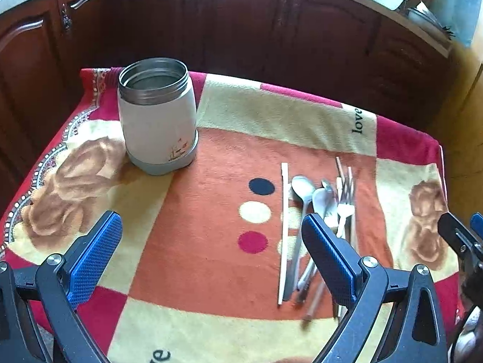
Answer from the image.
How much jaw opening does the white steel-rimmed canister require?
92 millimetres
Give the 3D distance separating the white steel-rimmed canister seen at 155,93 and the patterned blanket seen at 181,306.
222 millimetres
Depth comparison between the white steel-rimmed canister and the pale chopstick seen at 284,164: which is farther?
The pale chopstick
